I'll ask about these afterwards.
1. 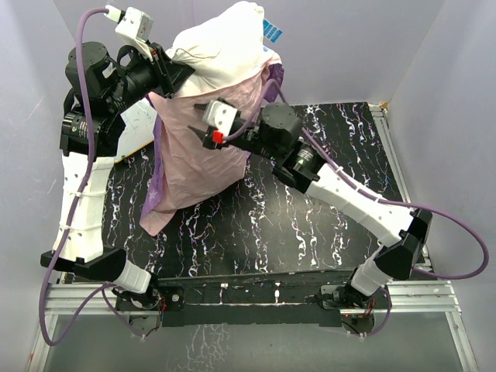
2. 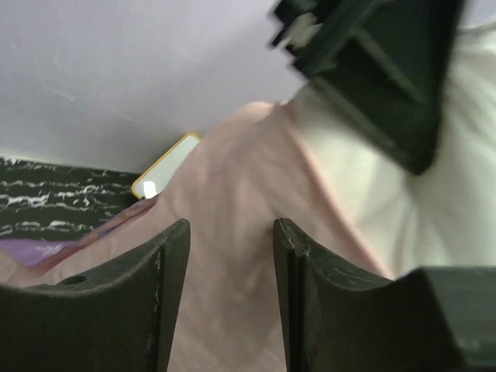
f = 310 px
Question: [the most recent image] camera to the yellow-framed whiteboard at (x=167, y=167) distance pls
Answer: About 72.6 centimeters.

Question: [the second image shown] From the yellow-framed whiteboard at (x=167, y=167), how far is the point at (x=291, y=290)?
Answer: 66.7 centimeters or so.

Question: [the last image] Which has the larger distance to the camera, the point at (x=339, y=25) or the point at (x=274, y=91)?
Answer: My answer is the point at (x=274, y=91).

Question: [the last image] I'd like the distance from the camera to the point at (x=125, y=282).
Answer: The point at (x=125, y=282) sits about 7.0 centimeters away.

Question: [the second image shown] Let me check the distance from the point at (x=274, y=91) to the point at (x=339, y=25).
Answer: 65.5 centimeters or so.

